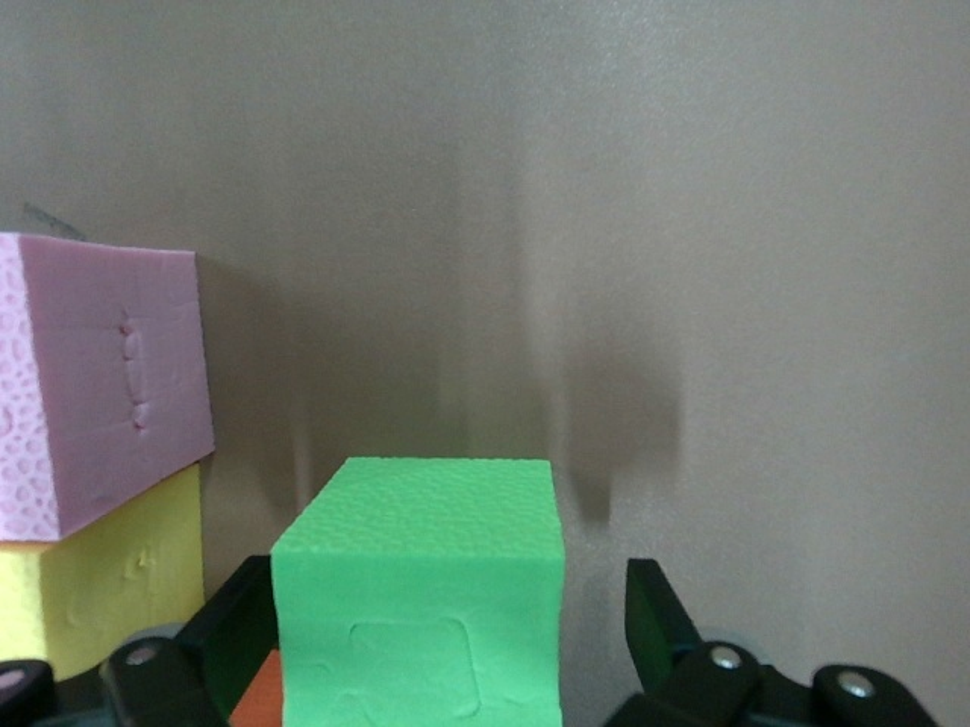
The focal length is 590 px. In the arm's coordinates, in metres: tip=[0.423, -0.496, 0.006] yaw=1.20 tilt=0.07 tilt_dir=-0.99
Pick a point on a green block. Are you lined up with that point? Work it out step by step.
Green block: at (419, 597)
Going straight down, the gripper lands at: (452, 591)
Error right in the picture ~ -0.002 m
Error up in the picture ~ 0.024 m
Picture right, in the arm's axes = (cos(yaw), sin(yaw)) = (cos(1.20), sin(1.20)) = (0.362, 0.932)
Picture up, in the arm's axes = (-sin(yaw), cos(yaw)) = (-0.932, 0.362)
Move = error right * picture right + error up * picture up = -0.002 * (0.362, 0.932) + 0.024 * (-0.932, 0.362) = (-0.023, 0.007) m
Target = tip + move = (0.423, -0.496) + (-0.023, 0.007) = (0.400, -0.489) m
Length of the move = sqrt((-0.023)**2 + 0.007**2) = 0.024 m
Lined up (within 0.02 m)? 0.024 >= 0.02, so no
